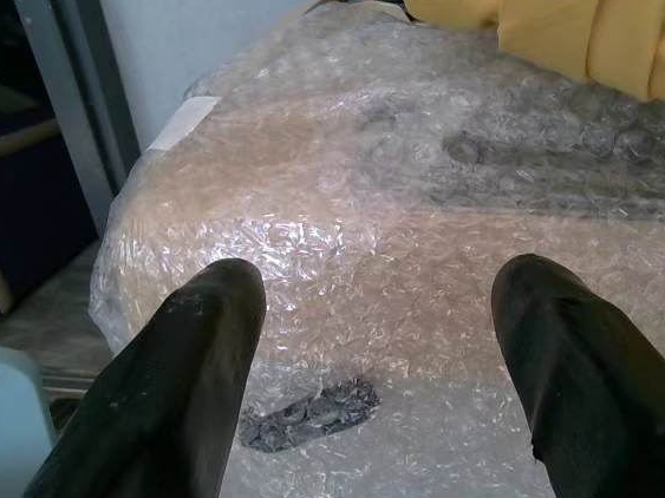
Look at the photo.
What's the depth to pixel 363,255?
[A] 8.1 cm
[B] 16.6 cm
[C] 4.0 cm
[D] 1.9 cm
B
Need depth of pixel 222,215 from the camera.
[A] 3.3 cm
[B] 10.2 cm
[C] 5.8 cm
[D] 18.0 cm
D
the depth at pixel 415,313?
[A] 4.2 cm
[B] 8.3 cm
[C] 2.1 cm
[D] 16.5 cm
D
Is pixel 354,329 less than 9 cm away from where the picture was taken?
[A] No
[B] Yes
A
Let me know the depth of pixel 306,449.
[A] 18.4 cm
[B] 27.5 cm
A
Quick one: depth of pixel 213,342?
[A] 7.0 cm
[B] 4.2 cm
[C] 11.7 cm
A
What's the distance to pixel 352,177 from the camera position?
[A] 25.6 cm
[B] 18.2 cm
B
Pixel 363,255 to pixel 354,329, how far?
[A] 7.9 cm
[B] 2.7 cm
[C] 4.6 cm
B
